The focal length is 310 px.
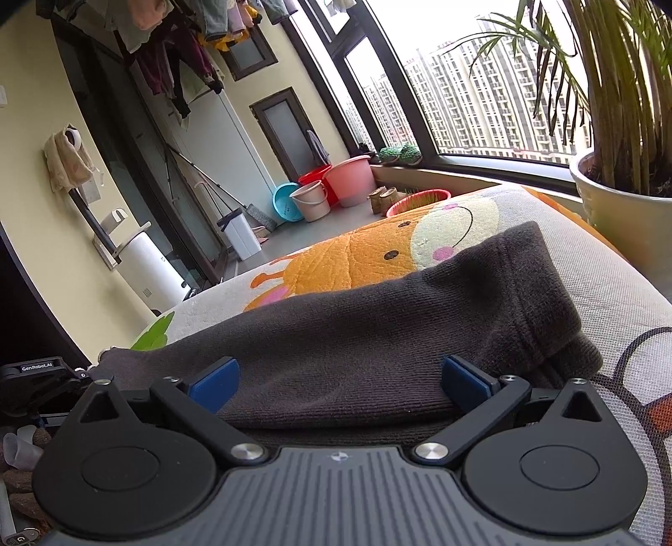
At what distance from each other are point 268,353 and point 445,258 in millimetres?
151

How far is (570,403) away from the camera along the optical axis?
0.067 meters

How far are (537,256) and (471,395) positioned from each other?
0.256 feet

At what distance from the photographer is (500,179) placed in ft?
3.682

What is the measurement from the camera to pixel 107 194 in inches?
33.24

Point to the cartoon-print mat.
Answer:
(609, 294)

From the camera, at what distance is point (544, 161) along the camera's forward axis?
95.1 cm

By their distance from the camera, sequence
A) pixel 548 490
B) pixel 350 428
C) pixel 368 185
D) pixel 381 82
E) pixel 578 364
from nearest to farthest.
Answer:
pixel 548 490 < pixel 578 364 < pixel 350 428 < pixel 381 82 < pixel 368 185

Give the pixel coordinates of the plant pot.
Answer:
(622, 218)

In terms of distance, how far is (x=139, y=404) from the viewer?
0.074m

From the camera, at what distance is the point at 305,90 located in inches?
94.98

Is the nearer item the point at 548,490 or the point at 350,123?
the point at 548,490

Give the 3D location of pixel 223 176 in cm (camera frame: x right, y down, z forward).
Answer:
(-101.5, -94.9, 248.4)

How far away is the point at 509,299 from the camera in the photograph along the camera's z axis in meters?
0.132

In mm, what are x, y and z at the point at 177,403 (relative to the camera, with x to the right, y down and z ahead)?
(-43, 32, 72)

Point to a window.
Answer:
[483,92]

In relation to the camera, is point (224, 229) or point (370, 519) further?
point (224, 229)

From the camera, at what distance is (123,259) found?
70.9 centimetres

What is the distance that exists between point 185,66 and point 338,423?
8.638ft

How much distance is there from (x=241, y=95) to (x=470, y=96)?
6.662 feet
